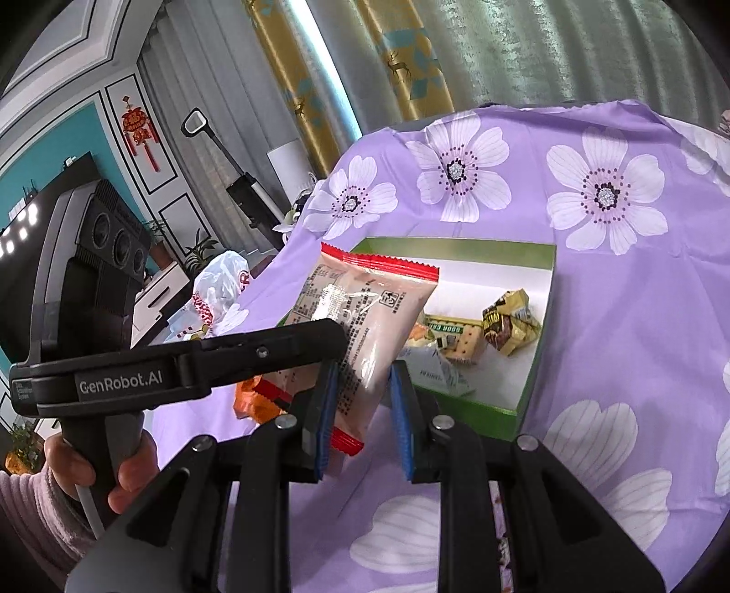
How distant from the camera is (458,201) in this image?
0.519 meters

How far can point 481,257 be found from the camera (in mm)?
312

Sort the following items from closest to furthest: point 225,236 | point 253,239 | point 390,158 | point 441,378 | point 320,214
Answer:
point 441,378, point 390,158, point 320,214, point 253,239, point 225,236

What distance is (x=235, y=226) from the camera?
2021mm

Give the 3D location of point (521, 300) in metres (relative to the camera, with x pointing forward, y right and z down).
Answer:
(0.231, 0.144, 0.002)

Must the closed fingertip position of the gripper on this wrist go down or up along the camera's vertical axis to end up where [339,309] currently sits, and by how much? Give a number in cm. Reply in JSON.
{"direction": "up", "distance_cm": 3.1}

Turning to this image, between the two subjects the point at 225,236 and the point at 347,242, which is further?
the point at 225,236

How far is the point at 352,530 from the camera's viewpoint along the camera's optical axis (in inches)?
6.52

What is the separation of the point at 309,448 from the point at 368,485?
0.173 meters

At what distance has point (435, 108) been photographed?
0.794m

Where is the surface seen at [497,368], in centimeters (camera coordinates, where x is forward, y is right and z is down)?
(24.4, 12.7, 6.8)

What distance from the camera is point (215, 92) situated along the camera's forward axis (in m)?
1.151

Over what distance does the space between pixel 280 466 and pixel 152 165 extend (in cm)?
261.2

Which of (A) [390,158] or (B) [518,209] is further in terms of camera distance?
(A) [390,158]

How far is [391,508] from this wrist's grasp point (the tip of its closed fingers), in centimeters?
13.8

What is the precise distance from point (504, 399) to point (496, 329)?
0.067 metres

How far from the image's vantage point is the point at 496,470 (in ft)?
0.205

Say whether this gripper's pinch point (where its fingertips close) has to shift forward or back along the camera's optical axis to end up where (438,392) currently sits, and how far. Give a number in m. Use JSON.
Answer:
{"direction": "forward", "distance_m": 0.045}

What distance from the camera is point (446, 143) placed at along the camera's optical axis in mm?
479

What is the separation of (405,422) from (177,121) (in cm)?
244.8

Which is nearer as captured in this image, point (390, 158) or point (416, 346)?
point (416, 346)

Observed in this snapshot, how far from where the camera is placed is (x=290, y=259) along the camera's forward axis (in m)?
0.609

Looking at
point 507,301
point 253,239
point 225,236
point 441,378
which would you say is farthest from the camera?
point 225,236

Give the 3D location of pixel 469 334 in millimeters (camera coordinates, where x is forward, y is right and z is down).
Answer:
(271, 105, 37)

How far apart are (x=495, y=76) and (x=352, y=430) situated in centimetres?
98.9

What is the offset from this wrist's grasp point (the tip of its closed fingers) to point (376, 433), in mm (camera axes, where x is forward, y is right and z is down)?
(110, 8, 89)

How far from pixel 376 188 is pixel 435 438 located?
0.639m
